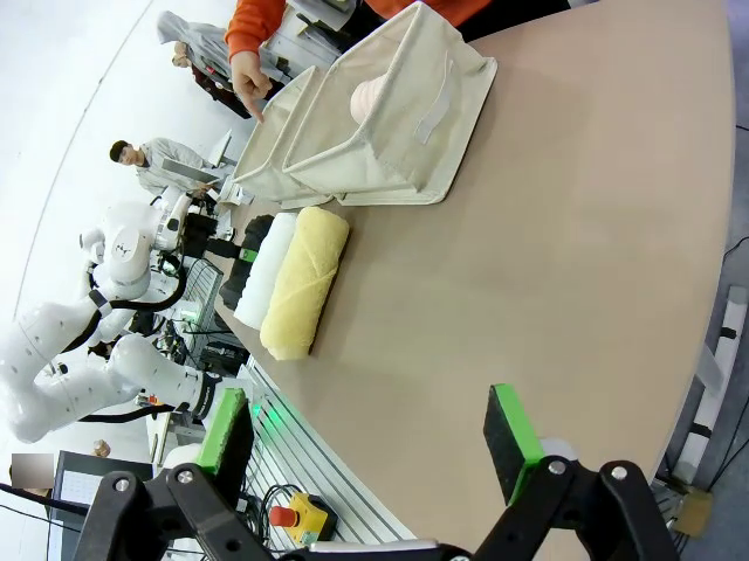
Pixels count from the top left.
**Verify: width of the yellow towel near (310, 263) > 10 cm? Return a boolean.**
False

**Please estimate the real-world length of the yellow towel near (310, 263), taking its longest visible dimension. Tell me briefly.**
It's about 22.1 cm long.

